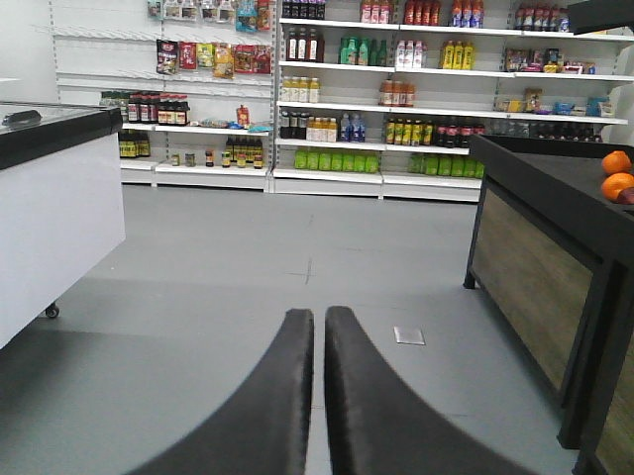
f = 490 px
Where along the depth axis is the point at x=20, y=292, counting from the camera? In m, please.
1.29 metres.
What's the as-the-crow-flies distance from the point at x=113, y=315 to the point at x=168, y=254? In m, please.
0.66 metres.
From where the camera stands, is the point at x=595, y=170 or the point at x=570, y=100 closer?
The point at x=595, y=170.
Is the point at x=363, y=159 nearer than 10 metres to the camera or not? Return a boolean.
True
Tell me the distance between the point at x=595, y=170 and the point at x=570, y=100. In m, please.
2.48 metres.
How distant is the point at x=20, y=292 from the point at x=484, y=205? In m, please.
1.84 metres.
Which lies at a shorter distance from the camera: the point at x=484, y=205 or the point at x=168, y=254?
The point at x=484, y=205.
